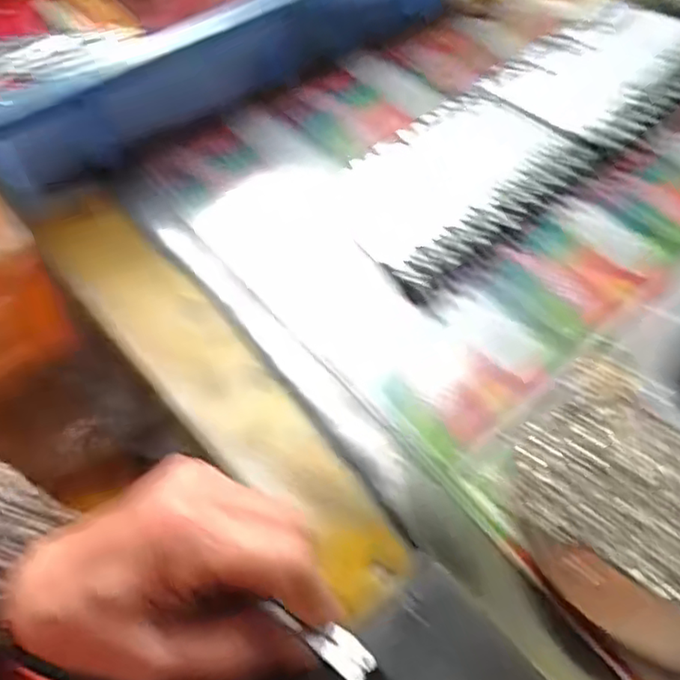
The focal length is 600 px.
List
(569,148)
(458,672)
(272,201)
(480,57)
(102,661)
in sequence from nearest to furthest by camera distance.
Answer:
(102,661) < (458,672) < (272,201) < (569,148) < (480,57)

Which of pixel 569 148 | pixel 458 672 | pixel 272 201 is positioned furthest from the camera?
pixel 569 148

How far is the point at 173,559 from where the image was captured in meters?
0.20

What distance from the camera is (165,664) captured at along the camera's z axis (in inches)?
8.10

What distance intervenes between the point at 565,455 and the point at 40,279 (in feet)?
1.36

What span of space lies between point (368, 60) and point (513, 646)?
40.0cm

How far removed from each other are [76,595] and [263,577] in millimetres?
64

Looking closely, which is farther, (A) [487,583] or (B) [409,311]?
(B) [409,311]

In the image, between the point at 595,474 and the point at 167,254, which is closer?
the point at 595,474

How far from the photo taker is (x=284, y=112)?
436mm

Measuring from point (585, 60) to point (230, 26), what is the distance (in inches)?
11.10

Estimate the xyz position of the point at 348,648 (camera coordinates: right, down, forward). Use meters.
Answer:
(0.002, 0.109, 0.222)

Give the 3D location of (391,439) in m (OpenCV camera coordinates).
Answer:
(0.025, 0.050, 0.313)

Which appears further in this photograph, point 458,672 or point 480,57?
point 480,57

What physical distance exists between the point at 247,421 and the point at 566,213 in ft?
0.82

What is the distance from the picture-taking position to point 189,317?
1.090 ft

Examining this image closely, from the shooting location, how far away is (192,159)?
15.46 inches

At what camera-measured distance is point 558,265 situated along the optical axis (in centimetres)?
38.1

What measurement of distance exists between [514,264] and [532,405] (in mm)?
92

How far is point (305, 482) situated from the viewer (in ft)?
0.96

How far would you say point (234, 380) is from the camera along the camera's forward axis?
1.028 feet

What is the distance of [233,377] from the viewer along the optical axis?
314 mm

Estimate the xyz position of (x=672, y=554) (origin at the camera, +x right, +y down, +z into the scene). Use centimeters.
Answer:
(14.4, 9.3, 28.3)
